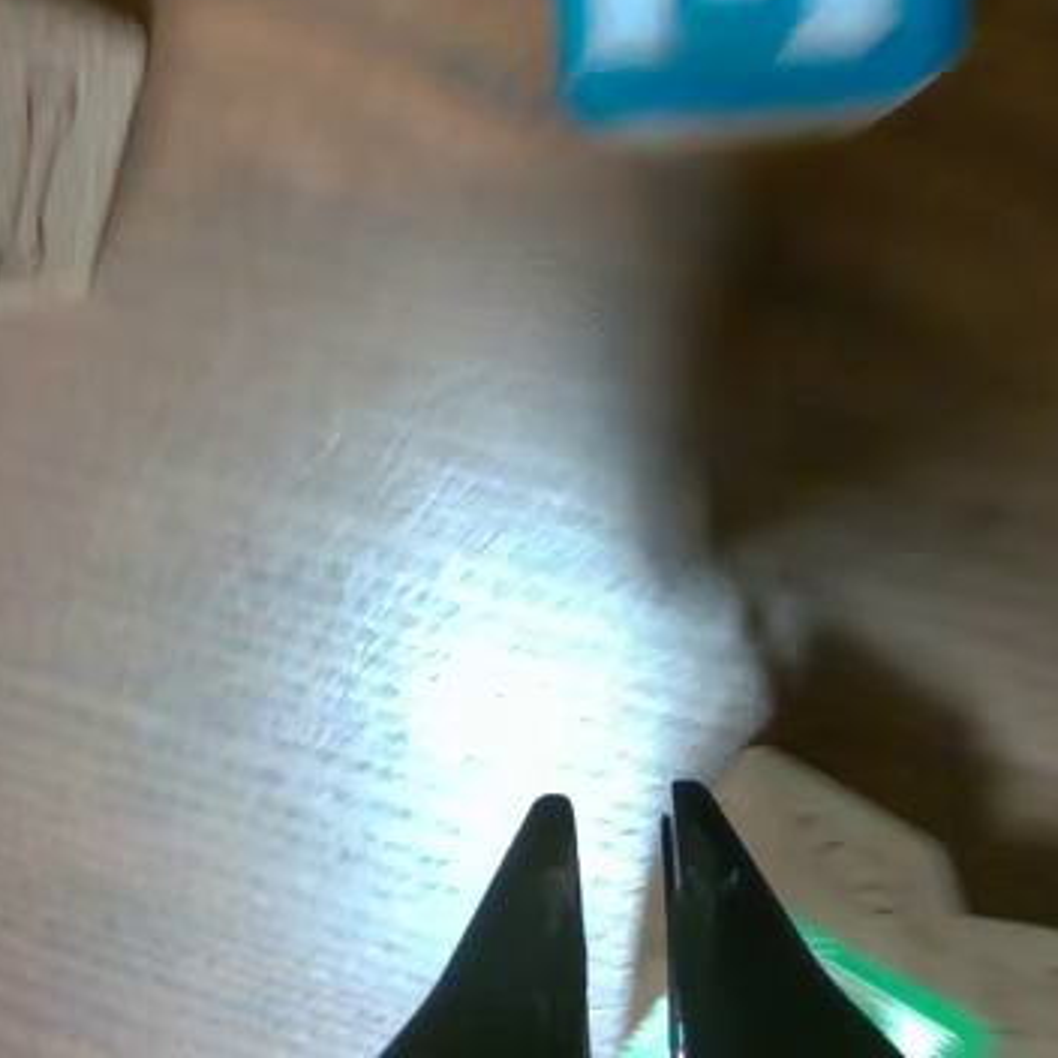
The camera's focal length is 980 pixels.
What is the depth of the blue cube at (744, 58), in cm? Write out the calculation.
Physical size ≈ 3.0 cm
Edge pixels: (557, 58), (957, 58)
Size in the image = 957 - 557 = 400 px
Distance from the camera = focal length * physical size / size in the image = 980 * 3.0 / 400 = 7.3 cm
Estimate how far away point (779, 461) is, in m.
0.116
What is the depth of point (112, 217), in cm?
11.7
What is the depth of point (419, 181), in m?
0.111
